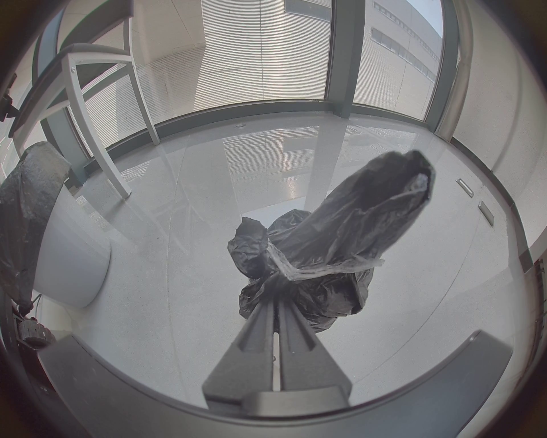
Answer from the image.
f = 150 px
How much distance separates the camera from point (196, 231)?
It's 24 cm away.

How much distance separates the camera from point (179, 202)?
It's 29 cm away.

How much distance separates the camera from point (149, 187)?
It's 33 cm away.

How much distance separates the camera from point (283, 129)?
It's 53 cm away.

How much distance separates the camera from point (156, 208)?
It's 28 cm away.

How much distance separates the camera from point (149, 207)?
It's 28 cm away.

